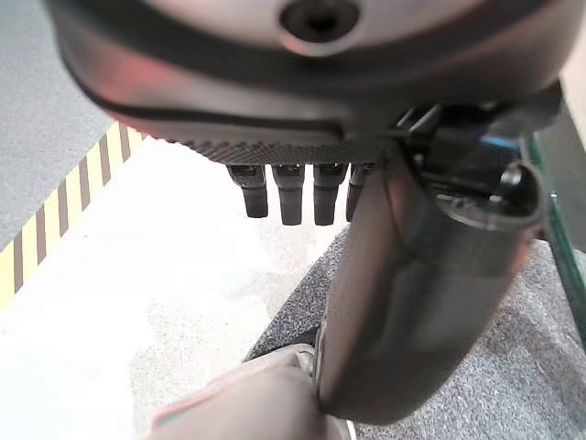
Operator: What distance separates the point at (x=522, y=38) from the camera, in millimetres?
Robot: Approximately 46 millimetres.
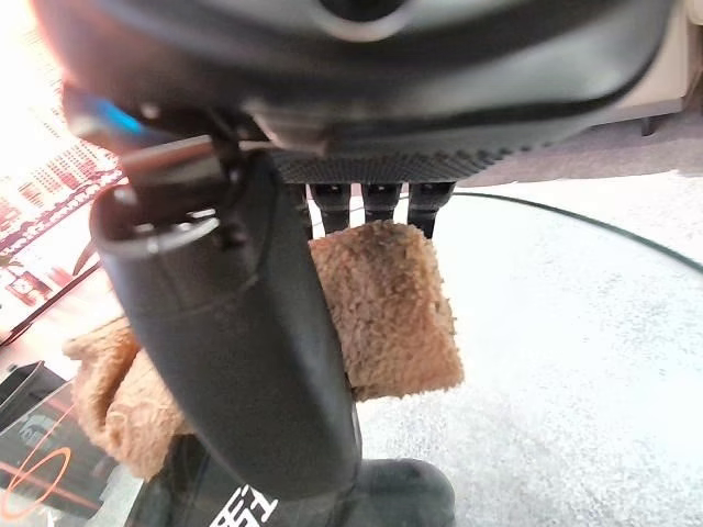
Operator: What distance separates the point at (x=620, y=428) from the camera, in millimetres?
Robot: Approximately 398 millimetres.
